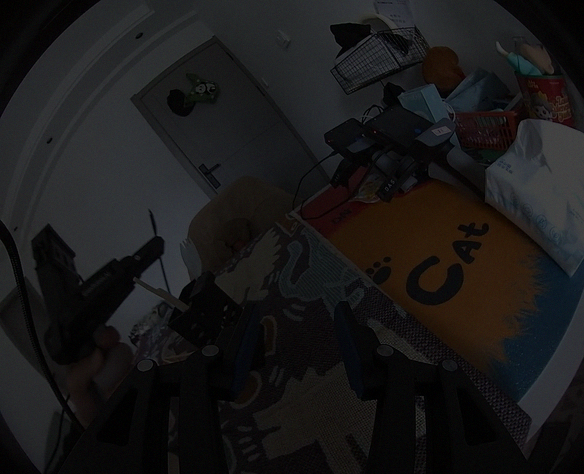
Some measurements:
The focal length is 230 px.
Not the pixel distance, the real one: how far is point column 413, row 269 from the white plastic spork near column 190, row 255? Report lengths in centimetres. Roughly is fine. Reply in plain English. 27 cm or so.
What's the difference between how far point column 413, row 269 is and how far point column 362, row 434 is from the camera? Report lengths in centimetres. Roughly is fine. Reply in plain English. 11 cm, approximately.
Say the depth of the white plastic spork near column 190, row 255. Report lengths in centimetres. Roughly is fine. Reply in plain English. 26 cm.
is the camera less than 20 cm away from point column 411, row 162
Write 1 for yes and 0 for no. 0
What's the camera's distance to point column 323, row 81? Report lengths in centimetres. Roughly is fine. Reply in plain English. Close to 79 cm.
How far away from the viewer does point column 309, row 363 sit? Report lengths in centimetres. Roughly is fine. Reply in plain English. It's roughly 22 cm from the lens.
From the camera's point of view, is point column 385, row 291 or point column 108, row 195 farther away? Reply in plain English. That's point column 108, row 195.
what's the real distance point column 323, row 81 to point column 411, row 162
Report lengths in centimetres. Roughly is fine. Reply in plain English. It comes to 84 cm.
